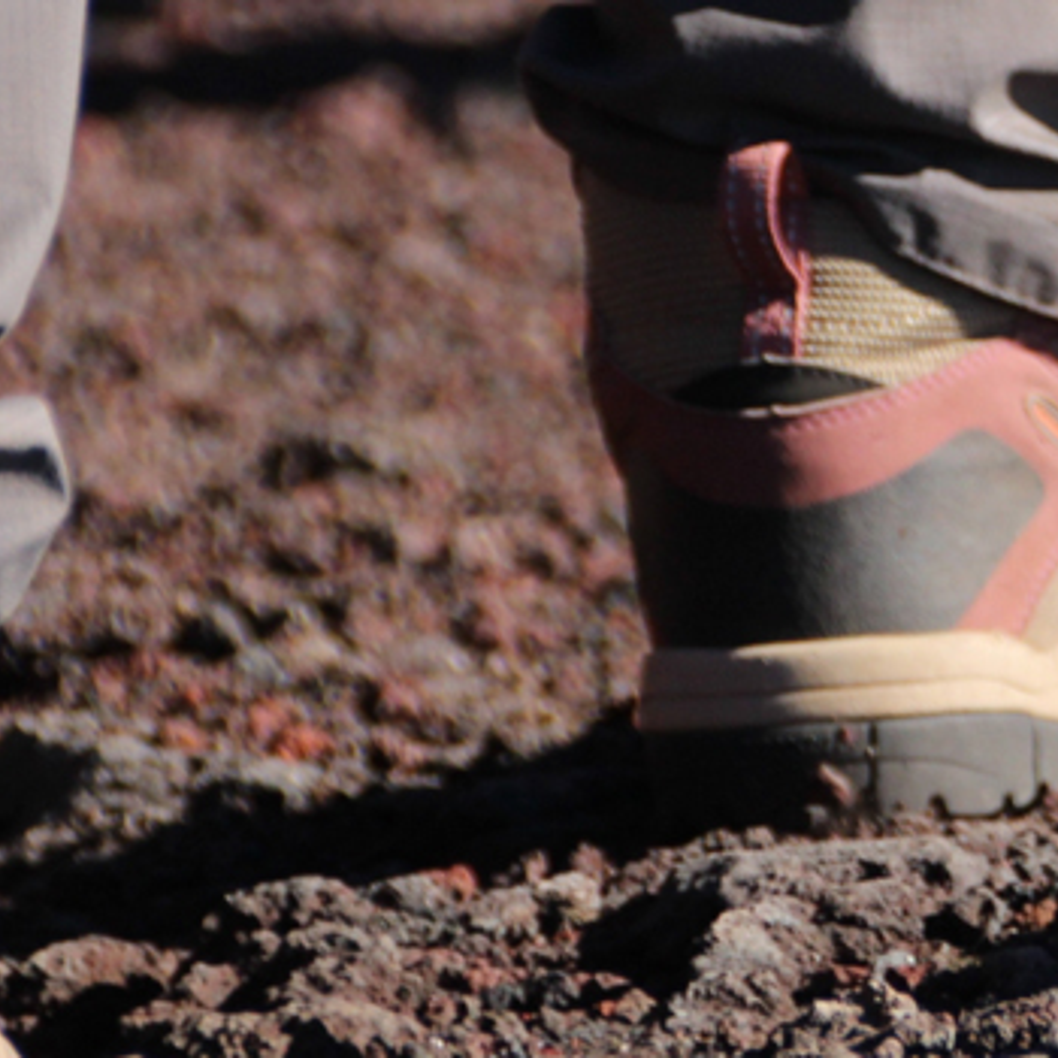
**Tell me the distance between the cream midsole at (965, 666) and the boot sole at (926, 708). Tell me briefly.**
Estimated: 1.5 cm.

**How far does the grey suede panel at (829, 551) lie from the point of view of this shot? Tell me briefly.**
Approximately 72.2 cm.

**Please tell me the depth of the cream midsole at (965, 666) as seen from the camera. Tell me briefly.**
Estimated at 73.2 cm.

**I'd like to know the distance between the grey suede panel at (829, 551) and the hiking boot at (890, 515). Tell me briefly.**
About 1.7 cm.

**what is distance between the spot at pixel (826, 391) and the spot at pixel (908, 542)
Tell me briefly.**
Close to 4.2 cm.

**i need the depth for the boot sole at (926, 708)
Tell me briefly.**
72.6 cm or so.

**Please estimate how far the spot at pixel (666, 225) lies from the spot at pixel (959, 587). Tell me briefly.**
Straight line: 11.2 cm.

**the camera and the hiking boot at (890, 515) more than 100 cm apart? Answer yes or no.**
No.

